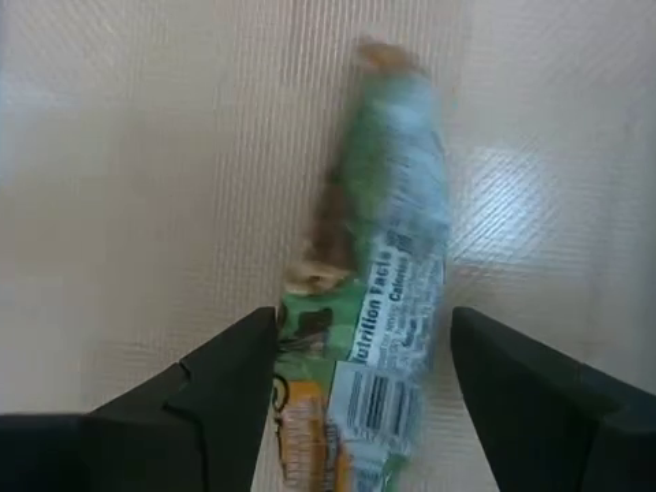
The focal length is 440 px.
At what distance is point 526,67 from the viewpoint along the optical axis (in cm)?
12.0

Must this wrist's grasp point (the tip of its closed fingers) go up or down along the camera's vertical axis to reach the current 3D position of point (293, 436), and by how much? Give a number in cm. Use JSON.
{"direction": "down", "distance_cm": 2.6}

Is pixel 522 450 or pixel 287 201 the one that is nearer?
pixel 522 450

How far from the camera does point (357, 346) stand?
102 millimetres

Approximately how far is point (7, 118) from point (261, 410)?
107mm

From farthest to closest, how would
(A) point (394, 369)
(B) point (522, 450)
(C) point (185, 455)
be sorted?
(A) point (394, 369)
(B) point (522, 450)
(C) point (185, 455)

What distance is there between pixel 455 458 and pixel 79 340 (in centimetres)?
11.0

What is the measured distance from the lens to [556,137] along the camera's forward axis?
4.75 inches

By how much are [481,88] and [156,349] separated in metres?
0.114

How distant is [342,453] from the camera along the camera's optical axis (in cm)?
10.3

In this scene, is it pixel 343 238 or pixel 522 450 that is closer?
pixel 522 450

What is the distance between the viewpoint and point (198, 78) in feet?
0.400

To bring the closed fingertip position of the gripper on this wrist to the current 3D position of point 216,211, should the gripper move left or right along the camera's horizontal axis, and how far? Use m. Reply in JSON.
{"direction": "left", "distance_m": 0.039}

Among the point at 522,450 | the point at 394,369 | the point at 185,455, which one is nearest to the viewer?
the point at 185,455

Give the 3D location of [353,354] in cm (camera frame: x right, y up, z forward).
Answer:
(0.6, -2.5, 10.2)

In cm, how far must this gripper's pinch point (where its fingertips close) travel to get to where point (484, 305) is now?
3.6

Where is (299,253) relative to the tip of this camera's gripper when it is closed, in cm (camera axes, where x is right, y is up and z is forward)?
(-1.6, 1.7, 1.1)

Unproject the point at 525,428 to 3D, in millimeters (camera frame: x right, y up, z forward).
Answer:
(34, -31, 75)

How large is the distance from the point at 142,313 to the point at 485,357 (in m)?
0.089

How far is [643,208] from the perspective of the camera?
11.8 centimetres

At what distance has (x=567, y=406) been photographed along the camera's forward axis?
0.065m

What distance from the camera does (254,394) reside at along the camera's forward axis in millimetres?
85

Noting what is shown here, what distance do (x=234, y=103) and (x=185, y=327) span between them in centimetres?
6.3

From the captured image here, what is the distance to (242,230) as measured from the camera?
0.122 metres

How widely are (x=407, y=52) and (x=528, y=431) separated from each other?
95mm

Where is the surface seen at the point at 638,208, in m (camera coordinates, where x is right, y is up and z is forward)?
(0.082, 0.010, 0.118)

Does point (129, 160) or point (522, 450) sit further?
point (129, 160)
